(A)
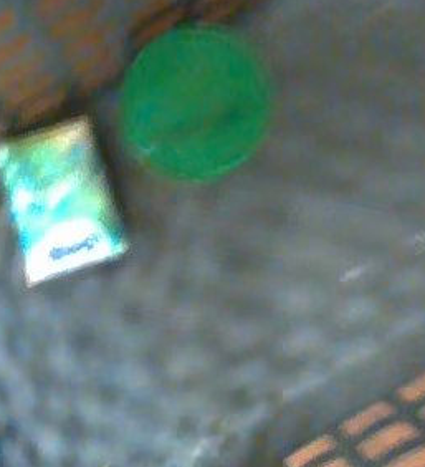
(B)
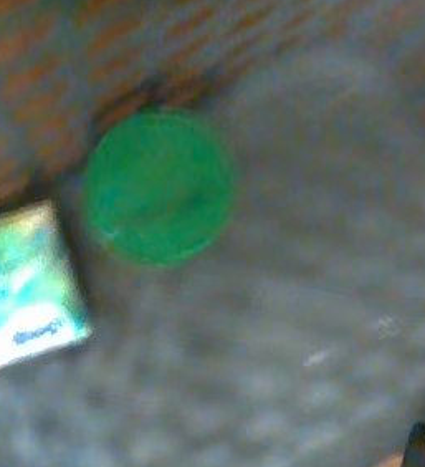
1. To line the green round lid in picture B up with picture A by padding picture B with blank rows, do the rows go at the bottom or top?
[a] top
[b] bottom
[b] bottom
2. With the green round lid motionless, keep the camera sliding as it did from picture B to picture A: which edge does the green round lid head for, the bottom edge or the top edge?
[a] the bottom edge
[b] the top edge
[b] the top edge
